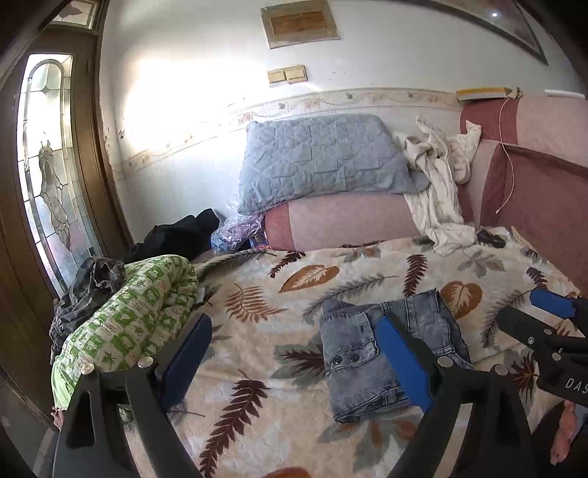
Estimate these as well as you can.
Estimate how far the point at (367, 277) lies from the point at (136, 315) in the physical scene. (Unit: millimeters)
Around 543mm
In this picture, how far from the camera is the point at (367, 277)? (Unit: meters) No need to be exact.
Around 0.56m
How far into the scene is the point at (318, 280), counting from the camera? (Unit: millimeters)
Around 591mm
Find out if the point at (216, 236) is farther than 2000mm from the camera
No
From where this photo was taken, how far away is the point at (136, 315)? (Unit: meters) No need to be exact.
Around 0.35m
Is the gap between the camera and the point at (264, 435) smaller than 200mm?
No
